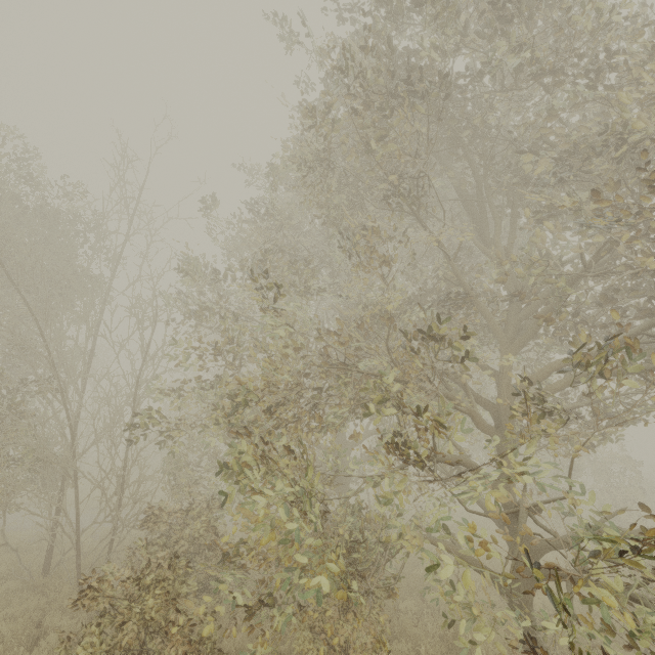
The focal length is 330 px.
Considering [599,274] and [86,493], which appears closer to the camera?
[599,274]

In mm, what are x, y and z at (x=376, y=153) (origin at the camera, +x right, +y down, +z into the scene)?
(1071, -3844, 7215)

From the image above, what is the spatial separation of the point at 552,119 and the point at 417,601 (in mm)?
12023

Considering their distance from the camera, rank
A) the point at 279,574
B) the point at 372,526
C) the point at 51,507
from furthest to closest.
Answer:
the point at 51,507 > the point at 372,526 > the point at 279,574

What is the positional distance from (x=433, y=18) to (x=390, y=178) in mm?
2453

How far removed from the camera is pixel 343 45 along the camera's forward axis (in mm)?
4797

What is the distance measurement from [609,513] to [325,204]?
7181mm

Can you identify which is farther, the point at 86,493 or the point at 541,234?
the point at 86,493

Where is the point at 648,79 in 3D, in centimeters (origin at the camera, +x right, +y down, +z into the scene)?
(400, -309, 408)

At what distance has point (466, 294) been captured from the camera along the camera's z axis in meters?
6.56

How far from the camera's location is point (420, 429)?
4.38 meters

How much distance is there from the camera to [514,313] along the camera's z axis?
7270 millimetres

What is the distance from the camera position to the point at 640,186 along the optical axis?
5.25 m

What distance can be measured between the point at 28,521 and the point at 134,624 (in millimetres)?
13913

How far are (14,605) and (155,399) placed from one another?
18.1 feet

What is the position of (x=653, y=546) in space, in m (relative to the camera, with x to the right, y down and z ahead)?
(3.10, 2.08, 3.11)

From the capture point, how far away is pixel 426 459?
176 inches

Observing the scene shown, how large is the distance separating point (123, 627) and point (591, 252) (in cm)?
935

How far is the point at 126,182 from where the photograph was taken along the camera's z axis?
12.0 metres

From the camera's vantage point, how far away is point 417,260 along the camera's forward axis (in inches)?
383

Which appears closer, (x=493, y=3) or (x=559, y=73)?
(x=493, y=3)

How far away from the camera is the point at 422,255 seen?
9.69 metres

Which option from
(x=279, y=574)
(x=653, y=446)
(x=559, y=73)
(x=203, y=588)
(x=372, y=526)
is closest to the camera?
(x=279, y=574)
